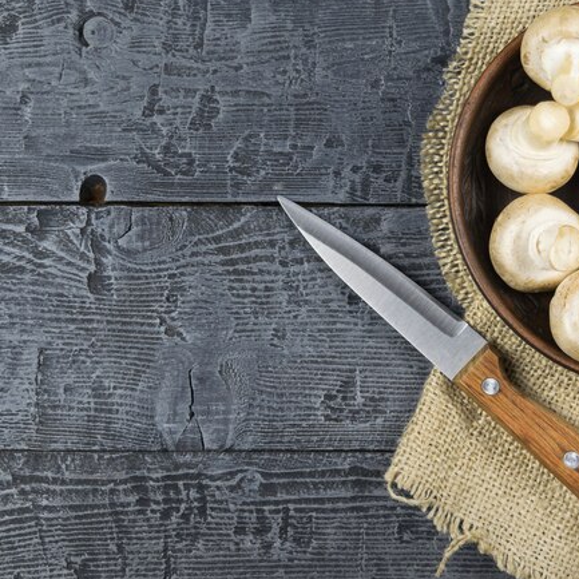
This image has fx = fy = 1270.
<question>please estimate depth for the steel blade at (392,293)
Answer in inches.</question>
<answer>20.3 in</answer>
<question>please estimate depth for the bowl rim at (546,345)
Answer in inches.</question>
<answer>18.6 in</answer>
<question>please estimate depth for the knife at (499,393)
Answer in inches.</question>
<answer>19.6 in</answer>
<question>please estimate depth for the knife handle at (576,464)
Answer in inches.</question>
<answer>19.5 in</answer>
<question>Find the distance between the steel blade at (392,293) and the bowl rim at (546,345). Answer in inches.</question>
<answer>3.0 in</answer>
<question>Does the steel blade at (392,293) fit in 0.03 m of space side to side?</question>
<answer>yep</answer>
